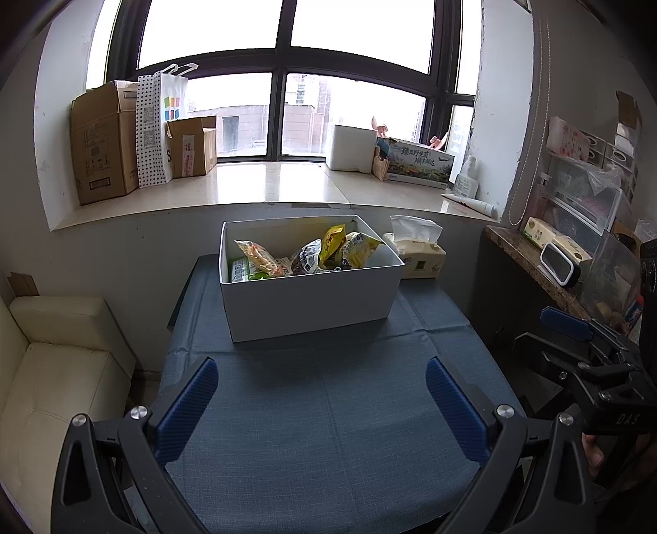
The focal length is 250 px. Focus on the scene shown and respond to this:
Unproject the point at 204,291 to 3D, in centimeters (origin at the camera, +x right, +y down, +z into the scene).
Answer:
(-24.4, 1.4, 47.3)

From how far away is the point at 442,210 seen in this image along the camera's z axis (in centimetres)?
66.2

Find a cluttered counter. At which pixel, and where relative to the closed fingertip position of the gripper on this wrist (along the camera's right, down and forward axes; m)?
[525,255], offset (0.571, -0.117, 0.413)

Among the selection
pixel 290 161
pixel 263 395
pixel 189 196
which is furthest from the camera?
pixel 290 161

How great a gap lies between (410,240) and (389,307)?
0.647 feet

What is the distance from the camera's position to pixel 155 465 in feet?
0.139

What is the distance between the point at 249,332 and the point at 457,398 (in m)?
0.347

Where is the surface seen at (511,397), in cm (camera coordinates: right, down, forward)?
(33.4, 20.2, 32.4)

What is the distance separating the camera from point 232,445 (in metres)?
0.254

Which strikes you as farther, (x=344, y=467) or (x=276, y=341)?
(x=276, y=341)

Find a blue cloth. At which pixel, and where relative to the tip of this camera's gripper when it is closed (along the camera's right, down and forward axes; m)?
[328,418], offset (0.006, 0.143, 0.171)

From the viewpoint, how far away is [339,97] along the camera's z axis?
2.865 ft

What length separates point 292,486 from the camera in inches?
8.73

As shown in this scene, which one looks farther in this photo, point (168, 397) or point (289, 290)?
point (289, 290)

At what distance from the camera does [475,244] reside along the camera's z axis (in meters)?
0.728

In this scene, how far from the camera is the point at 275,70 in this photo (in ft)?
2.396

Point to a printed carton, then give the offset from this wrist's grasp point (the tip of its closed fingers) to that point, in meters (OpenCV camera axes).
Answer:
[419,162], offset (0.365, -0.501, 0.702)

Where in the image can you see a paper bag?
[157,127]

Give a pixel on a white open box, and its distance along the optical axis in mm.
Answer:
(312,300), 380 mm

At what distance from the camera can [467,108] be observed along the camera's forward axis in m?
0.769

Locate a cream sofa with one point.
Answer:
(49,369)

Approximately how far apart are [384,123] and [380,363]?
0.966m

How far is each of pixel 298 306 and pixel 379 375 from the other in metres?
0.163
